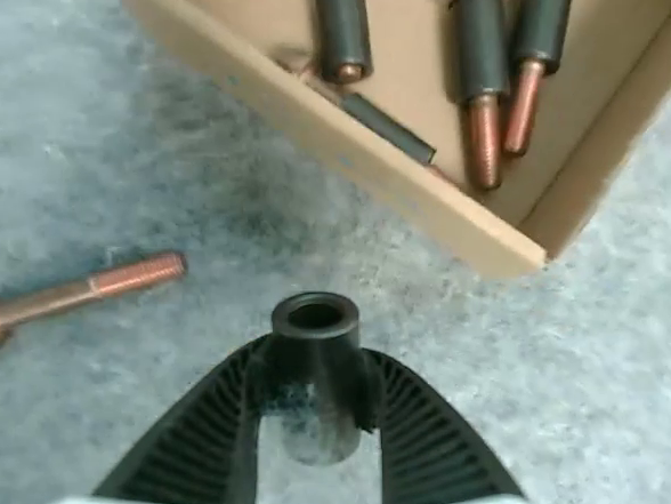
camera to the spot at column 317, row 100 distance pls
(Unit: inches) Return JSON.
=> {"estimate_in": 5.4}
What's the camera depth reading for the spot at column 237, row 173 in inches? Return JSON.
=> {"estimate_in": 7.4}
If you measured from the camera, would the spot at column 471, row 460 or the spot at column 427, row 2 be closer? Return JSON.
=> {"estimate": "spot at column 471, row 460"}
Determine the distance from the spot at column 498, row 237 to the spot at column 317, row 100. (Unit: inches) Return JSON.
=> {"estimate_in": 2.3}
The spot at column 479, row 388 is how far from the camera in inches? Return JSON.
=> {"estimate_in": 6.9}
